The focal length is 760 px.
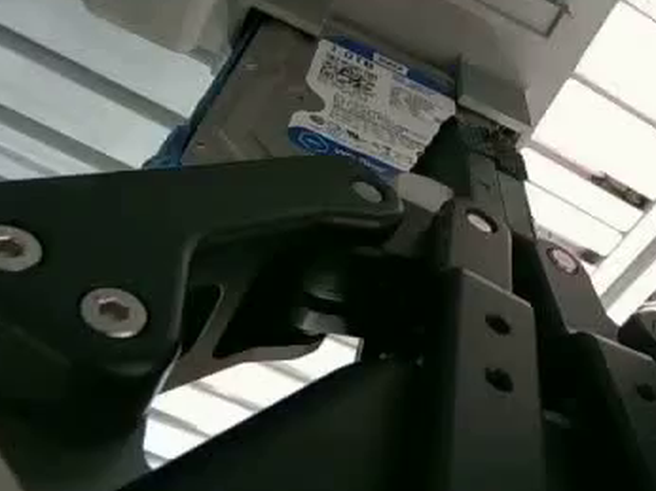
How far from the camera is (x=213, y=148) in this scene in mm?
207

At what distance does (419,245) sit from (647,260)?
1.018 feet

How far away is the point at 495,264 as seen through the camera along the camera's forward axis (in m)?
0.111

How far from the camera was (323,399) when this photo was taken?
0.269ft

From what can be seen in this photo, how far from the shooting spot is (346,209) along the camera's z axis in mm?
106

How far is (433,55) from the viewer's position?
0.321 meters

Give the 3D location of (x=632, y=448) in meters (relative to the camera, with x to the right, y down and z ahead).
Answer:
(0.033, 0.022, 0.080)

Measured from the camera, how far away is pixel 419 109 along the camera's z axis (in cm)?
28.0

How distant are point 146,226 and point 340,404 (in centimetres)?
3.0

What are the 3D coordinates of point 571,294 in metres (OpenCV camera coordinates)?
(0.038, 0.008, 0.116)

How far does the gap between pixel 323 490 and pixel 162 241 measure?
1.31 inches

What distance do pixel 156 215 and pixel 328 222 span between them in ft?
0.079

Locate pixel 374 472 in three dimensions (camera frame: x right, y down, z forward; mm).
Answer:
(5, 23, 75)

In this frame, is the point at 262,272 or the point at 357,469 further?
the point at 262,272

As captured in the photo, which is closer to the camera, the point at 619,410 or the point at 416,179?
the point at 619,410

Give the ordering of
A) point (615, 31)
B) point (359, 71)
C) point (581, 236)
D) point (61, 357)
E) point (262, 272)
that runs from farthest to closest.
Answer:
1. point (581, 236)
2. point (615, 31)
3. point (359, 71)
4. point (262, 272)
5. point (61, 357)

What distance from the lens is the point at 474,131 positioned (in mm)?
161

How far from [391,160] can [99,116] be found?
18.9 cm

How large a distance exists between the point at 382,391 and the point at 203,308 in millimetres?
27

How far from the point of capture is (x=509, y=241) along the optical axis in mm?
120

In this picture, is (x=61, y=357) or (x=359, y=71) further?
(x=359, y=71)

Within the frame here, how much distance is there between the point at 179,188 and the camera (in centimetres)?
9.6

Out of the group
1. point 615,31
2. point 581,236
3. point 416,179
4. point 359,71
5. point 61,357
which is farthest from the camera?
point 581,236
